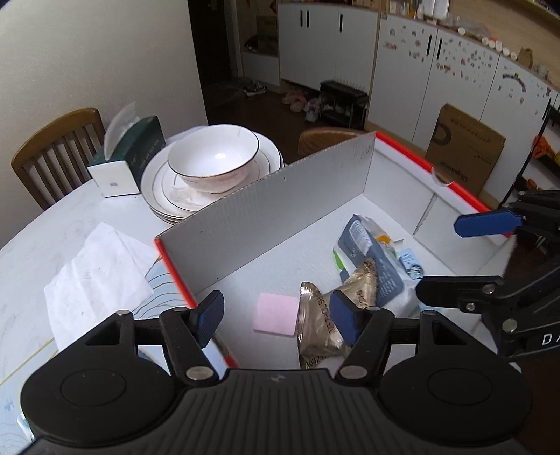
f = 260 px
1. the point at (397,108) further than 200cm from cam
No
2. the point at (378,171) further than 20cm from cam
Yes
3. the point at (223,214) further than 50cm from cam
No
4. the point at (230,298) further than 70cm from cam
No
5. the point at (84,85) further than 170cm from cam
No
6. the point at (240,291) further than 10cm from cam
Yes
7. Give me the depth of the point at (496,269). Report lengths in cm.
21.1
